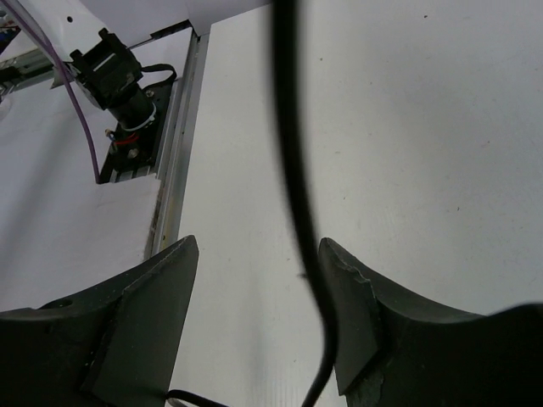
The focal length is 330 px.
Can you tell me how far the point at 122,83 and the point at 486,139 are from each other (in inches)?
18.18

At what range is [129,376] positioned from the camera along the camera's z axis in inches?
3.07

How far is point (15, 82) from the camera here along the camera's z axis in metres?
0.863

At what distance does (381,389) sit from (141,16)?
84.7 cm

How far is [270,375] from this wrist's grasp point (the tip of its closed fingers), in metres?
0.181

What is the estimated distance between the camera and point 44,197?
0.535m

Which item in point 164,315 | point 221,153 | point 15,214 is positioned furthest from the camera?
point 15,214

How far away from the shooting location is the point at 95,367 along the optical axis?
2.47 inches

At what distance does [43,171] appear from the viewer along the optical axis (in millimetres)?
584

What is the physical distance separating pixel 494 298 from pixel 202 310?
0.258 metres

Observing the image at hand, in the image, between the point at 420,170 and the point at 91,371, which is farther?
the point at 420,170

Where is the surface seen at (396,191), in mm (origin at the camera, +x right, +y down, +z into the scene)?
(128, -18, 341)

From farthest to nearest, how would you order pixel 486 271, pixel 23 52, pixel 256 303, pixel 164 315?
1. pixel 23 52
2. pixel 256 303
3. pixel 486 271
4. pixel 164 315

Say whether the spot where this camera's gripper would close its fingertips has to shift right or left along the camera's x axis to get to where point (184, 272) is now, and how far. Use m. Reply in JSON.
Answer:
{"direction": "left", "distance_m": 0.027}

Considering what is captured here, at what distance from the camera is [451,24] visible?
18.19 inches

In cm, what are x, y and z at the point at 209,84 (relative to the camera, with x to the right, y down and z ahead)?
(-10.8, -21.4, 57.0)

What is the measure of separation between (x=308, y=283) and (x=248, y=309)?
6.3cm

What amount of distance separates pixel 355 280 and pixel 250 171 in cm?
33.7

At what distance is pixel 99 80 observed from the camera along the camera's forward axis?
43.9 cm

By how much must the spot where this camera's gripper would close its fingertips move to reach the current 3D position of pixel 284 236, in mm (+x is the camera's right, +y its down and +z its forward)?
(20, 13, 203)

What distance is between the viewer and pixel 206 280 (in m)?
0.352

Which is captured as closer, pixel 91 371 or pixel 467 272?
pixel 91 371

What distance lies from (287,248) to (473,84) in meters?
0.295

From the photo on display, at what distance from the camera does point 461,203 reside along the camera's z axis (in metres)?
0.312

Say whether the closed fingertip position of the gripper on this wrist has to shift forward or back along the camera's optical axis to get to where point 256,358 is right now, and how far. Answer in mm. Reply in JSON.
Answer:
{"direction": "forward", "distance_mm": 142}

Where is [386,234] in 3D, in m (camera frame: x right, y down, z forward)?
(0.110, 0.025, 0.318)

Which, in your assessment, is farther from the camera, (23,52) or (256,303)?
(23,52)
